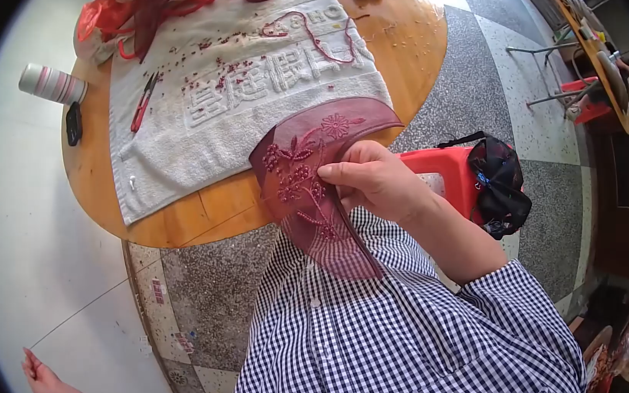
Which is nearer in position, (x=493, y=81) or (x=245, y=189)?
(x=245, y=189)

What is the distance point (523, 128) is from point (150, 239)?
5.639 feet

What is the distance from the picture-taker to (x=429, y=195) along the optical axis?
0.678ft

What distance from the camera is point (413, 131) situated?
3.269 ft

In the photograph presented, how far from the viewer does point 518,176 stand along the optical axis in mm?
440

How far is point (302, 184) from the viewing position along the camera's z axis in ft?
0.737

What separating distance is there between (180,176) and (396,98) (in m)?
0.305

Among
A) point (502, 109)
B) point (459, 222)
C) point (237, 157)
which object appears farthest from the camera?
point (502, 109)

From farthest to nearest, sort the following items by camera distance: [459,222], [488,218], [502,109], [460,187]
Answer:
[502,109]
[460,187]
[488,218]
[459,222]

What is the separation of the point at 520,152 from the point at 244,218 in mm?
1489

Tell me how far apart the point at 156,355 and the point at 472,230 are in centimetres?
167.3

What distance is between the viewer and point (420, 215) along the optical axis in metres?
0.213

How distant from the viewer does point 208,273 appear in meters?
1.000

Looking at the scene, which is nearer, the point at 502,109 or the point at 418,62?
the point at 418,62

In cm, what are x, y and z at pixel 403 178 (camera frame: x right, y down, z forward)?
(7.9, -1.6, 19.9)

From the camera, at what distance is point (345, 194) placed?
246 millimetres

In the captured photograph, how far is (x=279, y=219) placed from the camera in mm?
232

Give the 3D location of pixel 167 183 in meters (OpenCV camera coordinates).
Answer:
(-0.200, -0.020, 0.277)

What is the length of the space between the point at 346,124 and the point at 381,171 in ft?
0.213

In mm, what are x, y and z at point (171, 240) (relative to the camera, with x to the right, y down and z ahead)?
(-204, 59, 287)

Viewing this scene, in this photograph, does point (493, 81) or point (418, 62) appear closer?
point (418, 62)

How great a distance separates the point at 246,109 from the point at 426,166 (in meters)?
0.617

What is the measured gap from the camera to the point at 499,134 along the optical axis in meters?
0.972
